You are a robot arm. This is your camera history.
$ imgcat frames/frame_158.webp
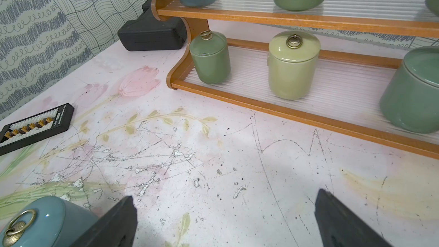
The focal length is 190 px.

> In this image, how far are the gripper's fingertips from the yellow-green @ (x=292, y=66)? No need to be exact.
Approximately 24cm.
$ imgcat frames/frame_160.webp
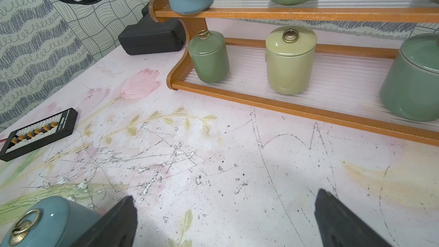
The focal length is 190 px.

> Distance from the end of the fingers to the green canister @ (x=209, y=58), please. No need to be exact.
Something like 29cm.
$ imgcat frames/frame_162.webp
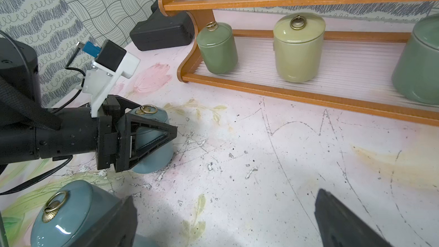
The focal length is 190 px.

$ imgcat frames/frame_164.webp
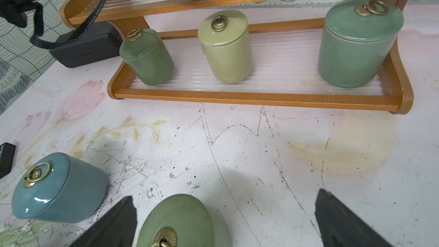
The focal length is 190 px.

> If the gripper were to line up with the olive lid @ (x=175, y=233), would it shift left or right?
It's left for the olive lid @ (x=175, y=233).
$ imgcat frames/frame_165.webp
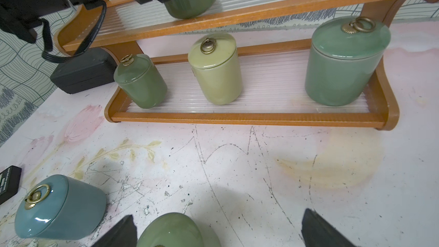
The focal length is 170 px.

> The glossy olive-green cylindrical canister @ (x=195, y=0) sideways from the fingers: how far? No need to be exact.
Approximately 3cm left.
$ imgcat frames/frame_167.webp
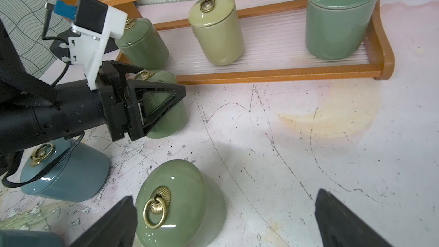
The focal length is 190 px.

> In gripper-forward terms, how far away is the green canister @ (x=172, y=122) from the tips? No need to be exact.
Still 18cm.
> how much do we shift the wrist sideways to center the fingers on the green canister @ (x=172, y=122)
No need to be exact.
Looks like 8cm left.
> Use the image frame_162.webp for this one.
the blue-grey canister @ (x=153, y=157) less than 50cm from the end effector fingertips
Yes.
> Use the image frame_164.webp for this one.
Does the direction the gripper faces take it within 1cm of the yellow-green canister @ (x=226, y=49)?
No.
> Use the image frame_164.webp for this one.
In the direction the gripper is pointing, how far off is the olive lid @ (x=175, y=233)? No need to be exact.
3cm.
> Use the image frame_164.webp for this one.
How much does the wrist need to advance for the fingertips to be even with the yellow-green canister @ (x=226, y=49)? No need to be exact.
Approx. 21cm.
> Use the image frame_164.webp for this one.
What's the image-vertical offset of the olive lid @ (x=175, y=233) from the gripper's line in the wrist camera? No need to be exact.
Looks like 8cm down.
